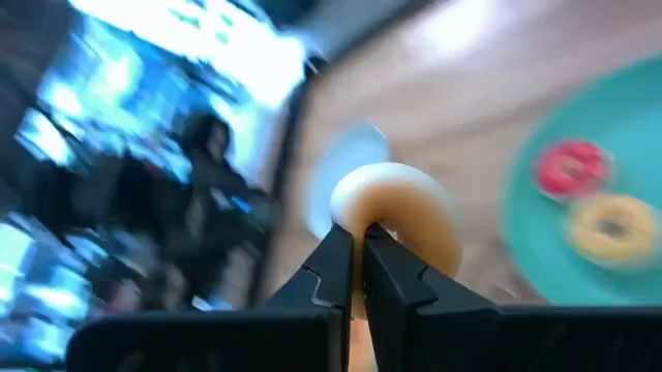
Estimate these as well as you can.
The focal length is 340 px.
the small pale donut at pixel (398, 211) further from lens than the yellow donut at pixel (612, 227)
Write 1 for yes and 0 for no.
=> 0
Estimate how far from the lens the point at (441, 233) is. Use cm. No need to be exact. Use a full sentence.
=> From the lens, the point at (441, 233) is about 10 cm away.
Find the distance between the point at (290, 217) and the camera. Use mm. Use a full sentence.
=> The range from the camera to the point at (290, 217) is 625 mm.
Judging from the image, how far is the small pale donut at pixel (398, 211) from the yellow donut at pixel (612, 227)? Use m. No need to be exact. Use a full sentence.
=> The straight-line distance between the small pale donut at pixel (398, 211) and the yellow donut at pixel (612, 227) is 0.20 m.
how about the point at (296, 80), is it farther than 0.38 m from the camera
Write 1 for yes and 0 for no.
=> 1
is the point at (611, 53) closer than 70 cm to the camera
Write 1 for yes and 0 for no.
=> 1
